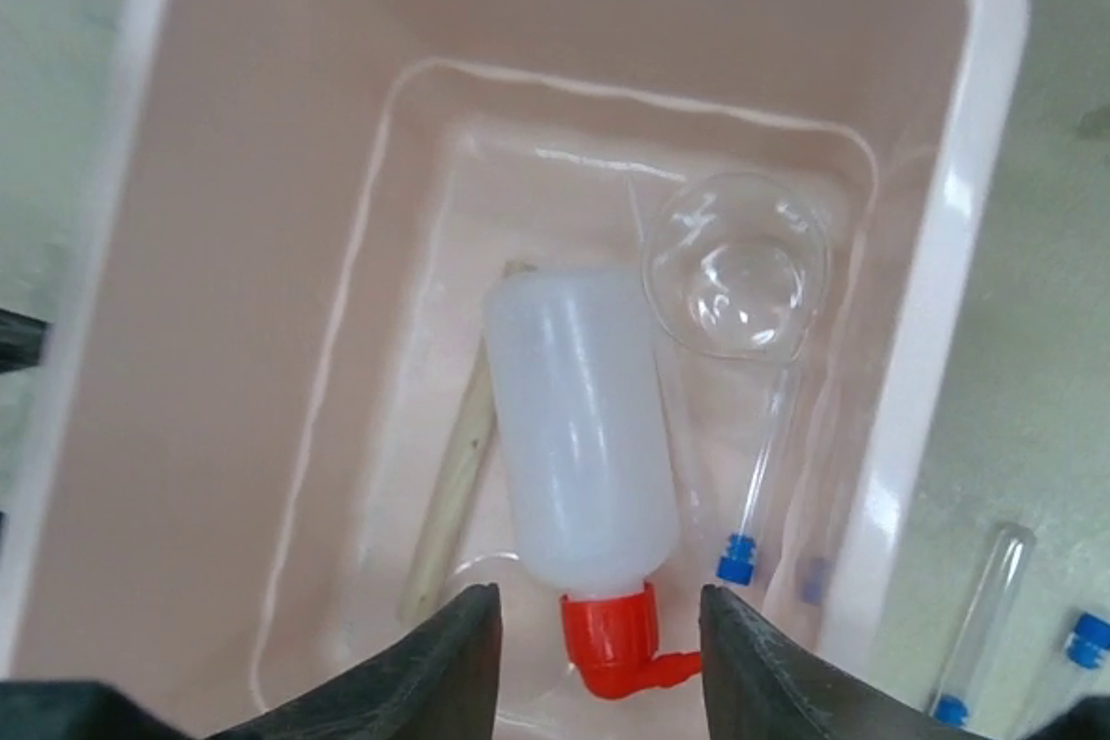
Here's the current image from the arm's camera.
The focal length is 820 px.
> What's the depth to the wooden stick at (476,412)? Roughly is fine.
The range from the camera to the wooden stick at (476,412) is 33 cm.
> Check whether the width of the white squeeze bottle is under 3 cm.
No
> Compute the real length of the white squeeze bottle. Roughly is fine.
Along its longest axis, the white squeeze bottle measures 15 cm.
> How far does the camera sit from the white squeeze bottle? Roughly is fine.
The distance from the camera to the white squeeze bottle comes out to 27 cm.
